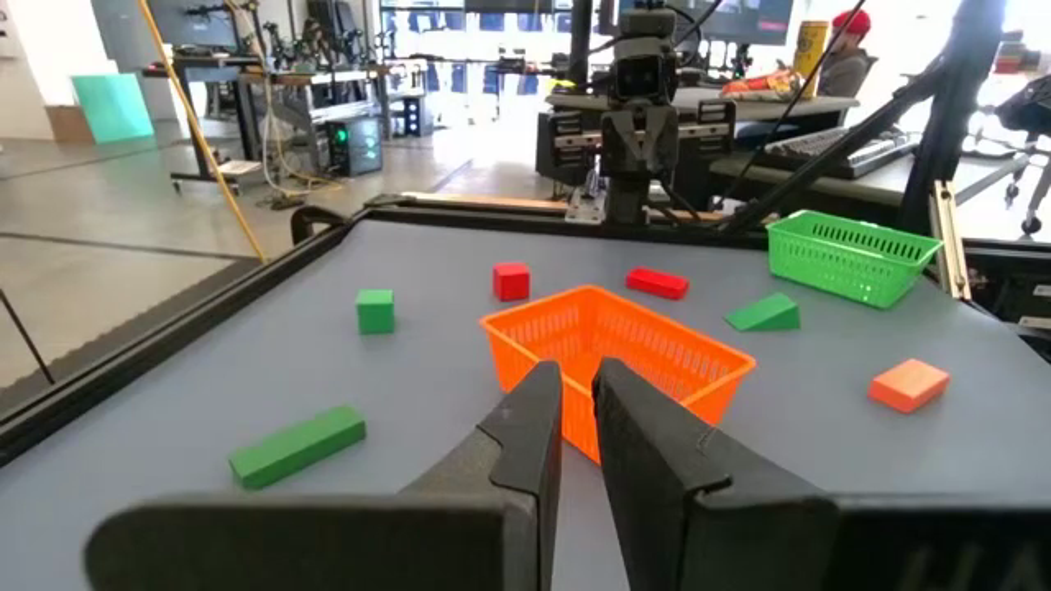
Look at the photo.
### For someone facing the camera, would it be right to tell them the red block near 662,284 is on their left compared to the green brick near 312,440?
yes

### For a person standing opposite the camera and facing it, which side of the red block near 662,284 is the green brick near 312,440 on from their point of view, right or left?
right

